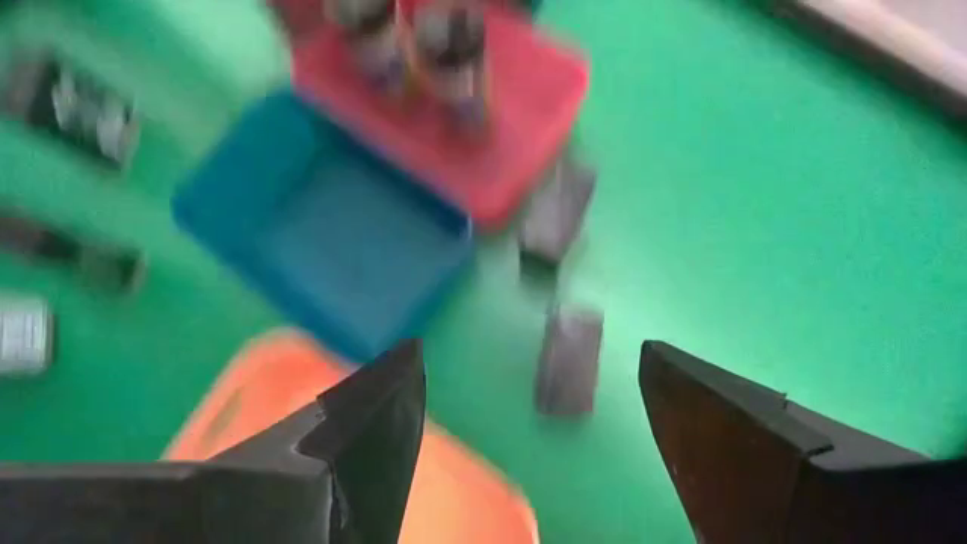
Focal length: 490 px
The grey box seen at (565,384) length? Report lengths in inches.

~2.2 in

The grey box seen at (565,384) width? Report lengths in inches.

~1.2 in

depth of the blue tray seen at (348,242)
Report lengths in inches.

~15.0 in

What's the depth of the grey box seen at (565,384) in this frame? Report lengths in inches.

~10.4 in

